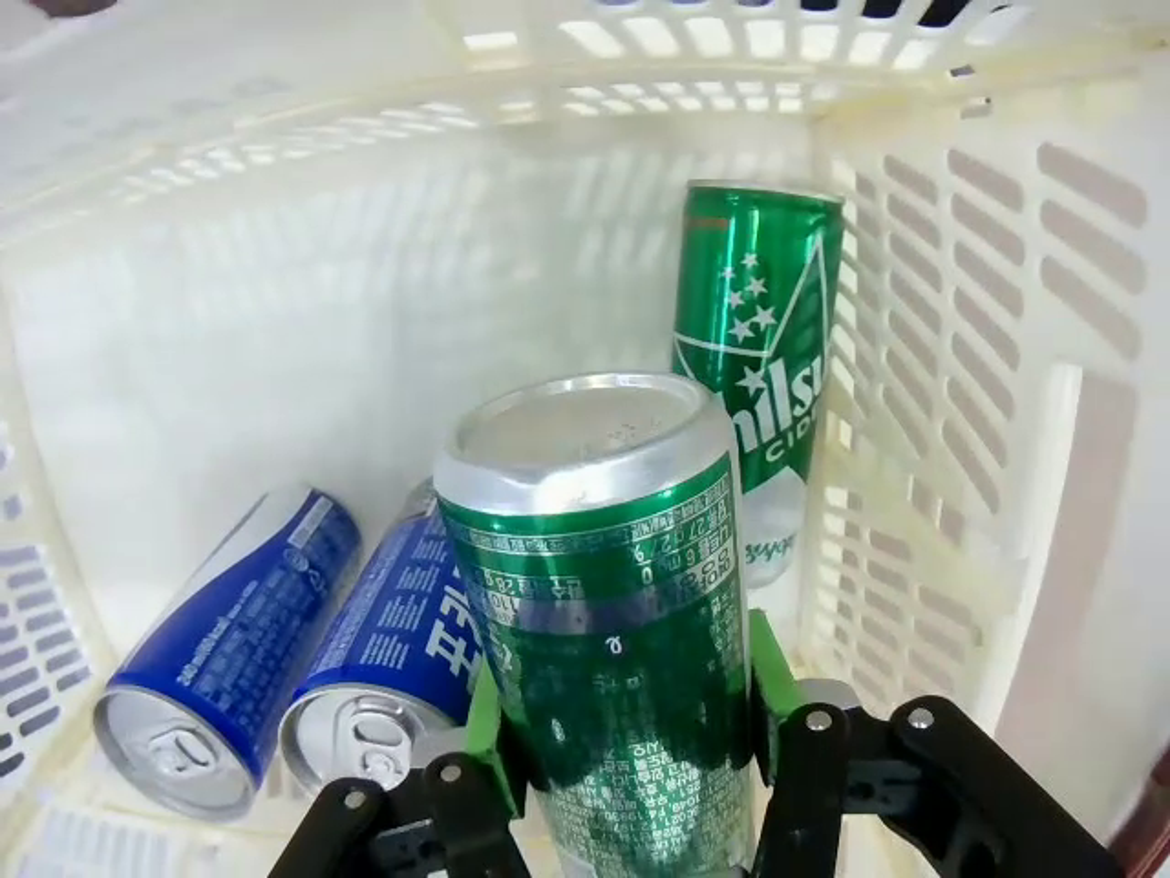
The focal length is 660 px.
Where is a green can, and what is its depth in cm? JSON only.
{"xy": [611, 622], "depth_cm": 9.8}
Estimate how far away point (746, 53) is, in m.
0.122
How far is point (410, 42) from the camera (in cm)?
9.9
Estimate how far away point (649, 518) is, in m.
0.095
